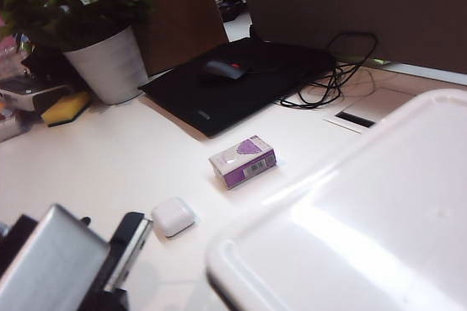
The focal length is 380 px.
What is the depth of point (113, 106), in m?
0.889
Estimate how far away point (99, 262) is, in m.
0.143
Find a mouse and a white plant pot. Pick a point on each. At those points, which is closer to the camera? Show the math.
Mouse: at (216, 67), depth ≈ 73.5 cm
White plant pot: at (110, 65), depth ≈ 84.1 cm
Comparison: 73.5 < 84.1
Answer: mouse
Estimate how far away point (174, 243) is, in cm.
44.1
